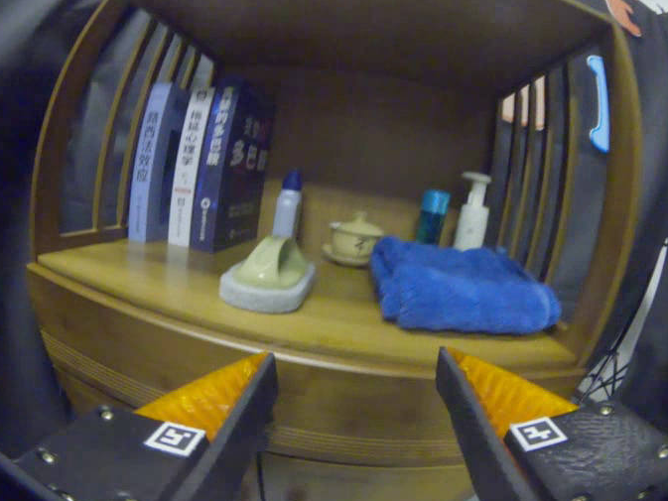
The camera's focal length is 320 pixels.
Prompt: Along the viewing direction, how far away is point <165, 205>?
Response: Its depth is about 42.3 cm.

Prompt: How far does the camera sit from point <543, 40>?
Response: Point <543, 40> sits about 24.3 cm away.

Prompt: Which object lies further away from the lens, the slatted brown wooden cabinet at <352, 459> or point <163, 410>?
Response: That's the slatted brown wooden cabinet at <352, 459>.

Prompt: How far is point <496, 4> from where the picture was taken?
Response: That's 20.6 cm.

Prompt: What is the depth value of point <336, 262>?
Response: 47.1 cm, roughly.

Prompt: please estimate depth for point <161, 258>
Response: Point <161, 258> sits about 35.1 cm away.

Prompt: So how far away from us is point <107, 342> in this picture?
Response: 22.5 cm.

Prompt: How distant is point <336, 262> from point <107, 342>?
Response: Roughly 32.9 cm in a straight line.

